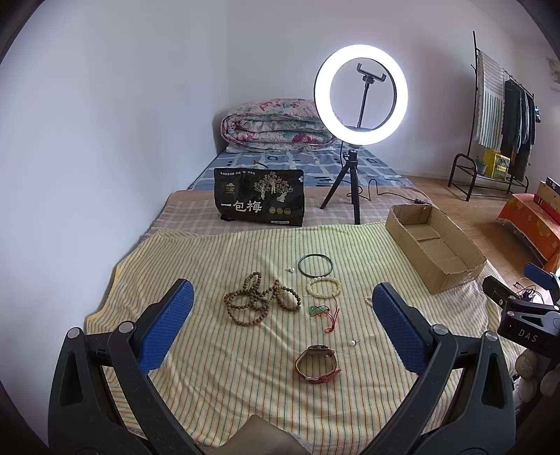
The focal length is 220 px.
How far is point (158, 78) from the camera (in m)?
0.492
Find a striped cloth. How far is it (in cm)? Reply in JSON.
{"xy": [222, 372], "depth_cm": 24.5}
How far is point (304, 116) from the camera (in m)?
1.150
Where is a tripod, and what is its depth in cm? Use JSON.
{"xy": [370, 78], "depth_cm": 38.4}
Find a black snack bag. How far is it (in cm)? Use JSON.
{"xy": [245, 193], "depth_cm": 54.7}
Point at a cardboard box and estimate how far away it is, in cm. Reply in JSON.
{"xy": [444, 256], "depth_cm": 41.3}
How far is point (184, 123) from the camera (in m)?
0.763
